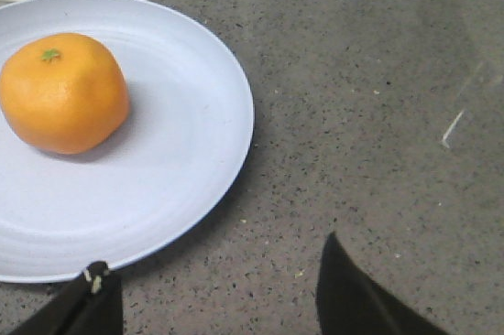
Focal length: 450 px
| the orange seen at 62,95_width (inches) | 2.8 |
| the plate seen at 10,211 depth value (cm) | 26.6 |
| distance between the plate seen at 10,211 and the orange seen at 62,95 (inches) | 3.0 |
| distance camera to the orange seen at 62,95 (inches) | 9.7 |
